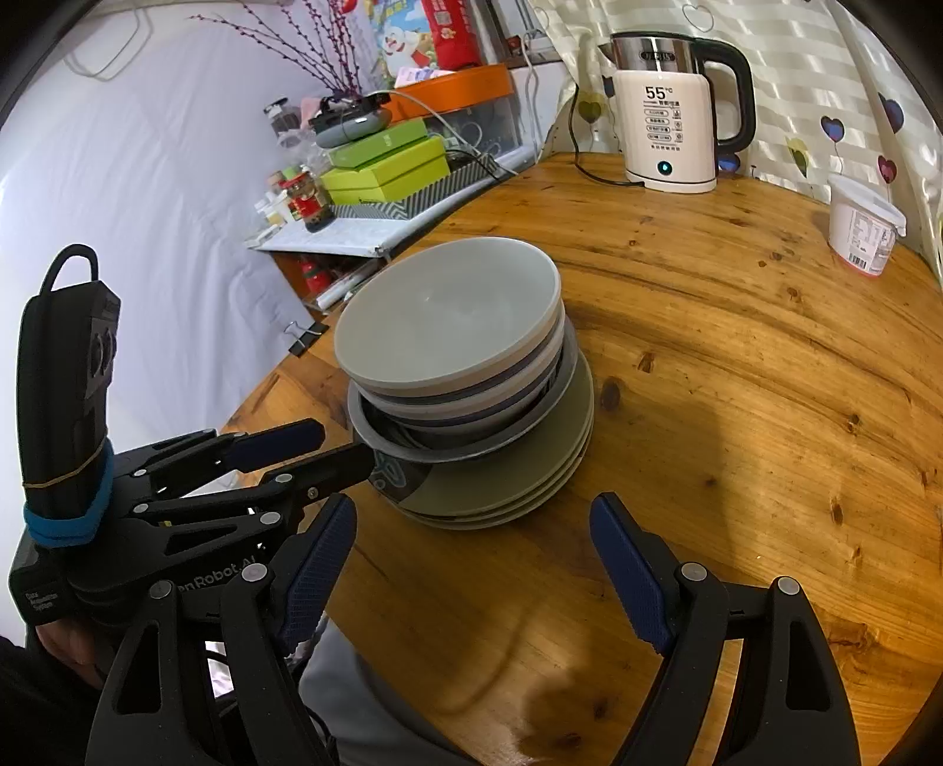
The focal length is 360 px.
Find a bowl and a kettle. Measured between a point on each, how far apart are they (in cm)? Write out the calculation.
Bowl: at (447, 317), depth ≈ 18.3 cm
Kettle: at (666, 121), depth ≈ 30.4 cm
Offset in the image plane ≈ 40.3 cm
Depth offset = 30.4 - 18.3 = 12.1 cm
Distance = √(offset in the image plane² + depth offset²) = √(40.3² + 12.1²) = 42.1 cm
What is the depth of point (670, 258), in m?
0.291
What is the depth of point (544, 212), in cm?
41.0
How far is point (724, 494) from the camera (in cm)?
16.0
